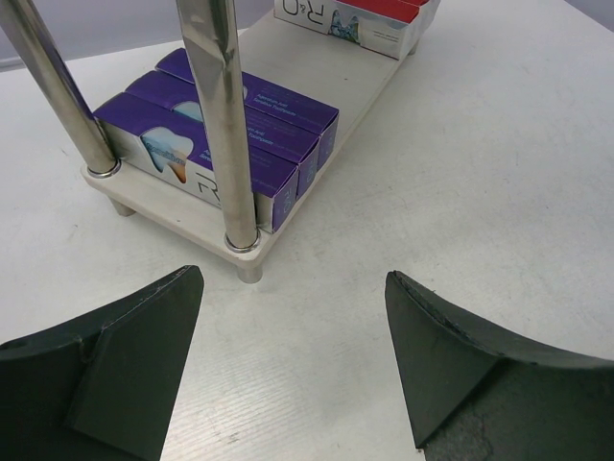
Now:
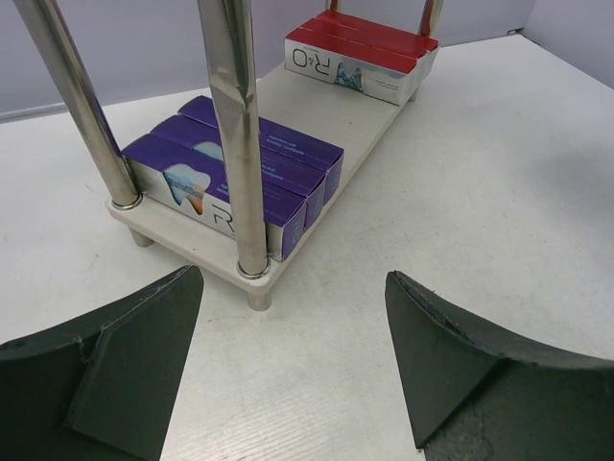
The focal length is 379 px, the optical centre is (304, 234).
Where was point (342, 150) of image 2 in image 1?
[336, 110]
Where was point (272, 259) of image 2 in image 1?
[263, 231]
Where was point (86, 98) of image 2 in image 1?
[46, 52]
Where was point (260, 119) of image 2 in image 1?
[246, 76]
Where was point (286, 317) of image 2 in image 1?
[278, 289]
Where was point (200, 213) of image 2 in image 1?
[184, 181]
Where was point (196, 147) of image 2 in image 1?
[176, 108]
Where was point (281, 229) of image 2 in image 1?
[271, 199]
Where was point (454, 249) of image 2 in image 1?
[453, 216]
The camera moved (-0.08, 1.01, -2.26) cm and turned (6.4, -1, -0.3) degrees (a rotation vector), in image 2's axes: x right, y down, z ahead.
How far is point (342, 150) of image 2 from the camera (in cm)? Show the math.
Same point in image 1: (336, 110)
Lens distortion: small
With the camera's turn undone = (336, 110) rotated by (-6.4, 1, 0.3) degrees = (342, 155)
Shift in y = 155 - 150 = 5 px, too small to triangulate
Depth: about 37.7 cm
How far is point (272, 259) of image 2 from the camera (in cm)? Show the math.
Same point in image 1: (263, 231)
Lens distortion: small
With the camera's turn undone = (263, 231) rotated by (-6.4, 1, 0.3) degrees = (269, 273)
Shift in y = 273 - 259 = 14 px
Pixels from centre = 273 - 234 = 39 px
Depth = (focal length * move down - pixels from centre * move ahead) / shift = (379 * 1.01 - 39 * (-2.26)) / 14 = (382.79 - (-88.14)) / 14 = 470.93 / 14 = 33.6 cm
